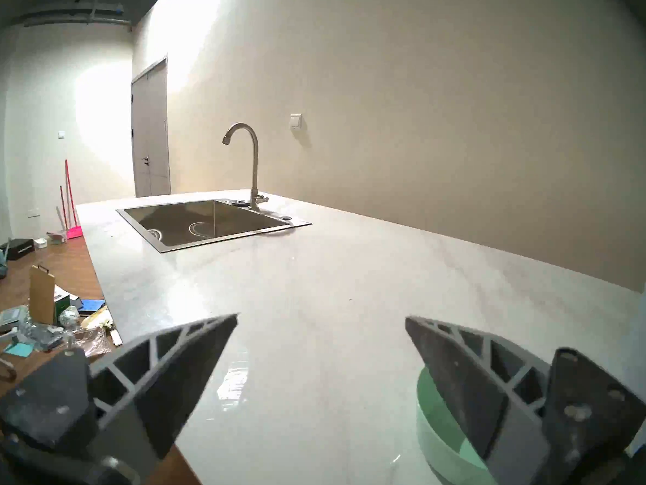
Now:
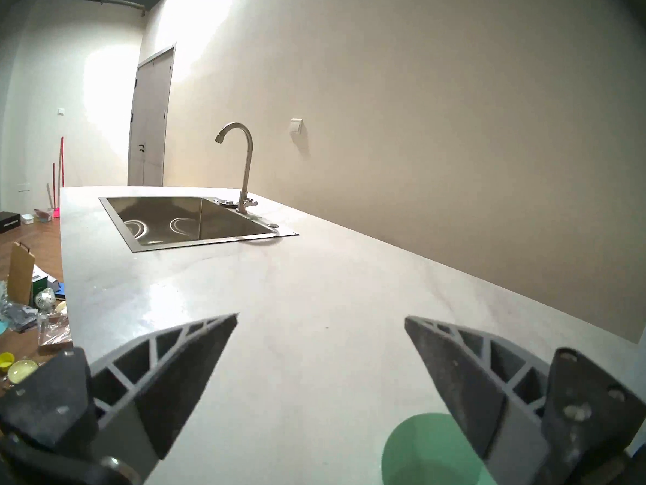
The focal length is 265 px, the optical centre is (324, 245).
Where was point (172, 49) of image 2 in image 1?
[164, 60]
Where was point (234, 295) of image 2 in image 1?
[258, 284]
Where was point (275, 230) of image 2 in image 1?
[289, 222]
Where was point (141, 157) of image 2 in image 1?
[146, 170]
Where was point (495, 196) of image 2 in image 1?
[499, 167]
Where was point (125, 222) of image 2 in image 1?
[146, 229]
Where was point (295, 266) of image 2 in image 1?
[312, 252]
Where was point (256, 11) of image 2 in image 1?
[243, 13]
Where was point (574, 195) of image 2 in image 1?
[575, 157]
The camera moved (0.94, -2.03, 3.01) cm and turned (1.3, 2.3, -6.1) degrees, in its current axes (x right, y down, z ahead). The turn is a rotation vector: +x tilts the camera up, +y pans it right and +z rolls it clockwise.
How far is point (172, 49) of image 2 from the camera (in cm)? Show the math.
Match in image 1: (164, 60)
Lens distortion: too large to triangulate
Estimated depth ~ 233.3 cm
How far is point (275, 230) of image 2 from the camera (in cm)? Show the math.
Match in image 1: (289, 222)
Lens distortion: small
With the camera's turn undone = (289, 222) rotated by (-1.3, -2.3, 6.1) degrees = (281, 224)
Shift in x = 281 - 275 = 6 px, too small to triangulate
Estimated depth ~ 79.3 cm
